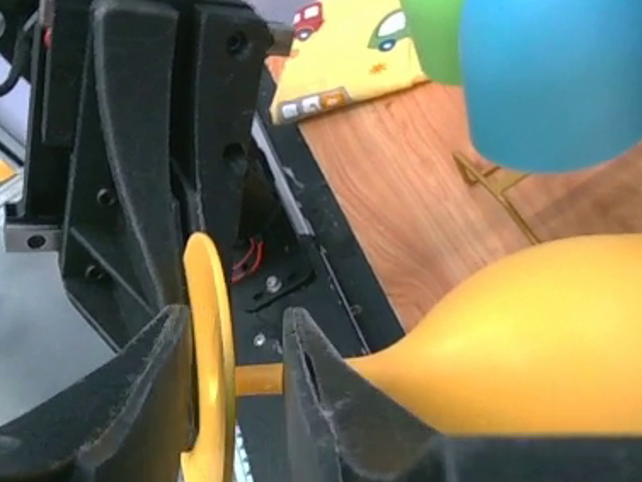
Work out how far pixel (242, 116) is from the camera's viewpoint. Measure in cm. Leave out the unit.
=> 19.6
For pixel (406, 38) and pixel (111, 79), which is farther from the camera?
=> pixel (406, 38)
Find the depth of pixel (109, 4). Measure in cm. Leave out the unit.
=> 16.9
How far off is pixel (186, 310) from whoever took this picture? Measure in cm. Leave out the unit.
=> 14.1
